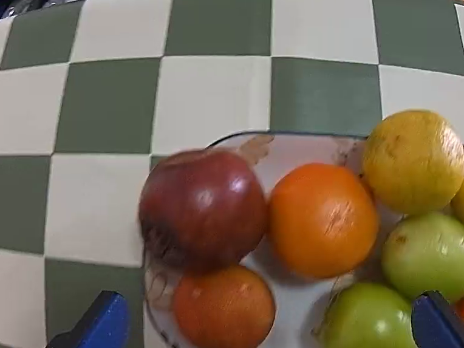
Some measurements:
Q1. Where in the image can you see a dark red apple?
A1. (201,213)

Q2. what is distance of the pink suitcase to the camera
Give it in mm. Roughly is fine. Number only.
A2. Pink suitcase not found.

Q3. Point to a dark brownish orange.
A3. (222,310)

